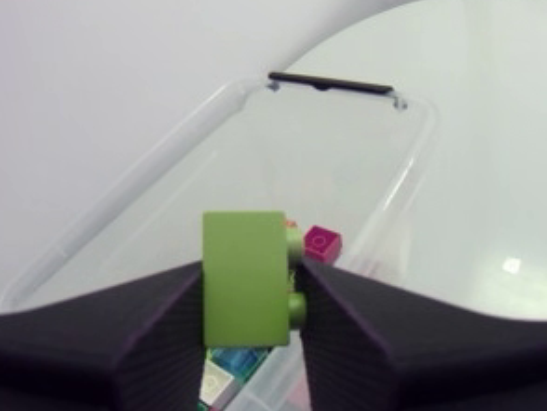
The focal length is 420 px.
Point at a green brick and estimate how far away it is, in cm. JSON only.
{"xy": [244, 278], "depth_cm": 9.2}
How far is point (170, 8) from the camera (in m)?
0.557
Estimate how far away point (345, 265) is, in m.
0.186
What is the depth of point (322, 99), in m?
0.312
